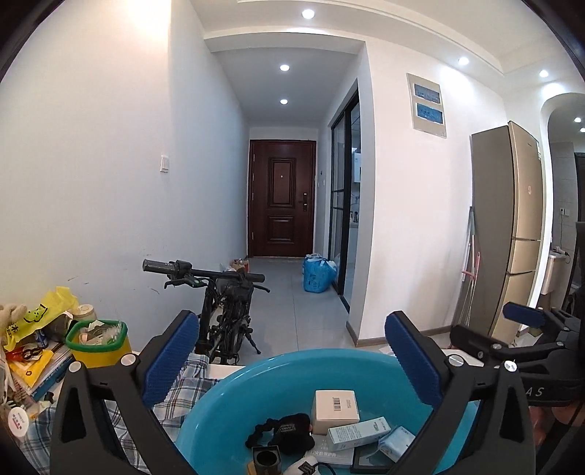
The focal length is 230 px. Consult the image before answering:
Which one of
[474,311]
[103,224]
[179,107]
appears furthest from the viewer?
[474,311]

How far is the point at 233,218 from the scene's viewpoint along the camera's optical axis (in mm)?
2908

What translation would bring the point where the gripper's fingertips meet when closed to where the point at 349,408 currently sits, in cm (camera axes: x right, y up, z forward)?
(7.8, -18.3, 10.9)

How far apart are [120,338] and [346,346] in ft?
5.279

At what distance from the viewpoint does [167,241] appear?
1.175m

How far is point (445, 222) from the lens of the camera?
1.405 meters

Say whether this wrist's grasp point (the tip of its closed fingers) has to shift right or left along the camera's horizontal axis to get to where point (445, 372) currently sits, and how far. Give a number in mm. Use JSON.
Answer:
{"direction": "right", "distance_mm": 57}

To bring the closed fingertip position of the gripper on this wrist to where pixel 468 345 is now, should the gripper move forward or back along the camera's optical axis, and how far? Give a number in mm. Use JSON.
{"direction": "back", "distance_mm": 18}

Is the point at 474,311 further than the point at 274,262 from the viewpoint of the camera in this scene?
No

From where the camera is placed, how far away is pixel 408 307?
1.539 meters

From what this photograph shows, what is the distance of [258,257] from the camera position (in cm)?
419.8

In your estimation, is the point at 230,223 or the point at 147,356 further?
the point at 230,223

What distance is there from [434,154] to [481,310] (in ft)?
4.099

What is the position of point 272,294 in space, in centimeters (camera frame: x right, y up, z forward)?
(-22.8, -55.5, 257.2)

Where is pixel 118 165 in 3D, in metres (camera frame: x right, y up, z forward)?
(-0.699, 0.329, 0.660)

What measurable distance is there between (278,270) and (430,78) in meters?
3.165

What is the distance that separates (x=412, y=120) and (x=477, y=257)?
104.1cm

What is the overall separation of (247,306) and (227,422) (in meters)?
1.235

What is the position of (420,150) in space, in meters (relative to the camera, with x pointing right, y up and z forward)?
(0.903, 0.679, 1.296)

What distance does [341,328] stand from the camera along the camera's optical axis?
185.9cm

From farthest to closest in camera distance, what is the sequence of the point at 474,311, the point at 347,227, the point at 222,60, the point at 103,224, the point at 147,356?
1. the point at 347,227
2. the point at 222,60
3. the point at 474,311
4. the point at 103,224
5. the point at 147,356

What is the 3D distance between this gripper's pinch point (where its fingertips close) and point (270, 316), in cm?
205.1

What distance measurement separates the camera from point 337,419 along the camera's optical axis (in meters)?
0.221

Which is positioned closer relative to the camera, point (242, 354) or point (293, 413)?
point (293, 413)

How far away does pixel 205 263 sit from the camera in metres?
1.871

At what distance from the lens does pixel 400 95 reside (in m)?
1.208

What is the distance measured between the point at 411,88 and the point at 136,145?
179.5 centimetres
